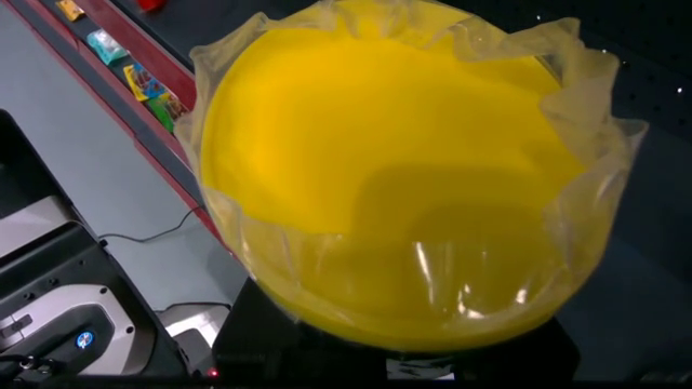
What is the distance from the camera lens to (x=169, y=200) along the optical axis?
4.257 ft

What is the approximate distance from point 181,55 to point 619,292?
47.3cm

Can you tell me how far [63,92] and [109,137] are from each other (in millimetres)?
336

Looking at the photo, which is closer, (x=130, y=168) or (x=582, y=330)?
(x=582, y=330)

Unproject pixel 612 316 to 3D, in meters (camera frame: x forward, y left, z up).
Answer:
(0.272, -0.206, -0.091)

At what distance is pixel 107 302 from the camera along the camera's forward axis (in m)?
0.410

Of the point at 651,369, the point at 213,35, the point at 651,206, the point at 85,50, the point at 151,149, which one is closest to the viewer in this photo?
the point at 651,369

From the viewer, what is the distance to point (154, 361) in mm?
398

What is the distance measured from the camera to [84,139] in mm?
1400

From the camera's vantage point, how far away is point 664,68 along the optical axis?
1.093 ft

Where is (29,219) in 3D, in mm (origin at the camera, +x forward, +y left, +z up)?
(433, 379, -28)

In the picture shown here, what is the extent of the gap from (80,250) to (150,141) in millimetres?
997

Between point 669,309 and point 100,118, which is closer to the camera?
point 669,309

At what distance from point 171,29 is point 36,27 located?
1698 mm

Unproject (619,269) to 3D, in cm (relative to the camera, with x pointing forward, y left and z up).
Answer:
(28.8, -22.3, -5.9)

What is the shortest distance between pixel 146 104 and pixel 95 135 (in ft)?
2.349

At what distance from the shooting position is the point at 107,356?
383 millimetres

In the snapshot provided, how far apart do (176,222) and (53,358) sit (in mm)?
918

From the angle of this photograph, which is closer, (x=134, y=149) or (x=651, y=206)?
(x=651, y=206)

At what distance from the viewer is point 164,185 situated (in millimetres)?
1320

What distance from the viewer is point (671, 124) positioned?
1.164 feet

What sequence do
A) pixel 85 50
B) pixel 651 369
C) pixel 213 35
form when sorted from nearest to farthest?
pixel 651 369 < pixel 213 35 < pixel 85 50

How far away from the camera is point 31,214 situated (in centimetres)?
43.7
